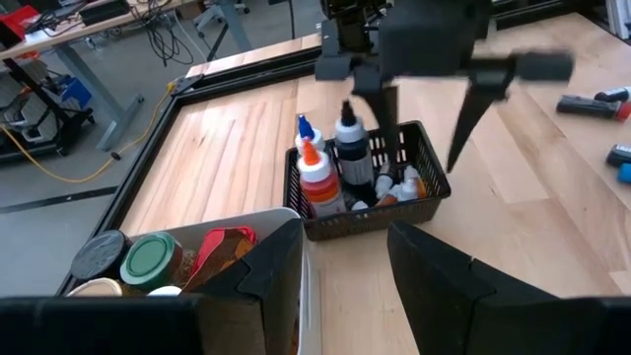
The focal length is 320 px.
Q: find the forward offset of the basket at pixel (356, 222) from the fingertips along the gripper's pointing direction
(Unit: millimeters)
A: 180 millimeters
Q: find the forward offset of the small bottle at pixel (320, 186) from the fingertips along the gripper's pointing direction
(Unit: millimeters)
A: 170 millimeters
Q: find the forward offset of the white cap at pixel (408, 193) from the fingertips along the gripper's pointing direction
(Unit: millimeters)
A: 187 millimeters
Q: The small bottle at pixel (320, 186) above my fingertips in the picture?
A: yes
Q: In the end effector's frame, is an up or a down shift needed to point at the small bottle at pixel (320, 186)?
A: down
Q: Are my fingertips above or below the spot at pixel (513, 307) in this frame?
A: above
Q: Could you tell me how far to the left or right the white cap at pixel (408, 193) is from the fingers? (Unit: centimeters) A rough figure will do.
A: right 8 centimeters
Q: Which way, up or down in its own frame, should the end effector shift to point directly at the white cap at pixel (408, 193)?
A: down
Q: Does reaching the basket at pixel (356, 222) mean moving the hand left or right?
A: right
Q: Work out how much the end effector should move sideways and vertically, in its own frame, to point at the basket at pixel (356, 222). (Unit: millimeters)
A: right 26 millimeters, down 88 millimeters
